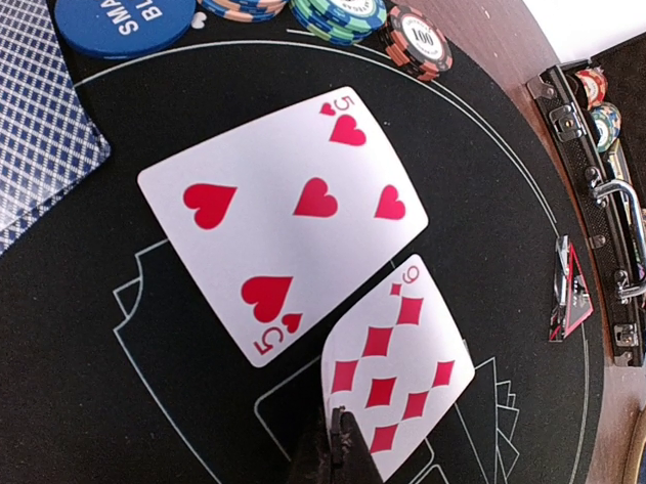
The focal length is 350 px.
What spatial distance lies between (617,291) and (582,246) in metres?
0.061

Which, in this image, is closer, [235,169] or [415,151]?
[235,169]

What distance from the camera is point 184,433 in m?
0.077

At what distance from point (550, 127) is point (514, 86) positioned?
0.048 metres

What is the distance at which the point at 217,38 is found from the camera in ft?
0.327

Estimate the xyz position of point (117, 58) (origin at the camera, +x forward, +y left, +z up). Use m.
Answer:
(0.082, 0.062, 0.055)

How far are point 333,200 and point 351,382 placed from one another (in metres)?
0.058

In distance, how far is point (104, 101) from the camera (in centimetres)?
7.9

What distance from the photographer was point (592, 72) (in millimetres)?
258

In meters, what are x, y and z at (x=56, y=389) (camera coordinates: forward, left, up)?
(0.063, 0.065, -0.036)

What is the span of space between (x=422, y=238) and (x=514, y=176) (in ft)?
0.307

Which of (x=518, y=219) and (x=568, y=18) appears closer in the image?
(x=518, y=219)

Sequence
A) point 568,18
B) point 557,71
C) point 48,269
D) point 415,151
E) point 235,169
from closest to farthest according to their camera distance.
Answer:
point 48,269, point 235,169, point 415,151, point 557,71, point 568,18

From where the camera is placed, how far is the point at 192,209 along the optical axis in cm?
8.8

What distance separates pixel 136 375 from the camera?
0.243 ft

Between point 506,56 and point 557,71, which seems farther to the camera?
point 506,56

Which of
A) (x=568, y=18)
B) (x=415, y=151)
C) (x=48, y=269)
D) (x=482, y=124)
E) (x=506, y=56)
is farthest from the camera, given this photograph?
(x=568, y=18)

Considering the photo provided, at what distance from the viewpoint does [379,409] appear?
10.6 centimetres

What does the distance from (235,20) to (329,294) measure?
10.0 cm

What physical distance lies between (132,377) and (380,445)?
82 mm

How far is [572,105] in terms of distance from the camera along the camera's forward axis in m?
0.200

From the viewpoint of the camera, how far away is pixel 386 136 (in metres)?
0.129

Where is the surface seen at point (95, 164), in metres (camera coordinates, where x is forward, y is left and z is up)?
(0.072, 0.056, 0.019)
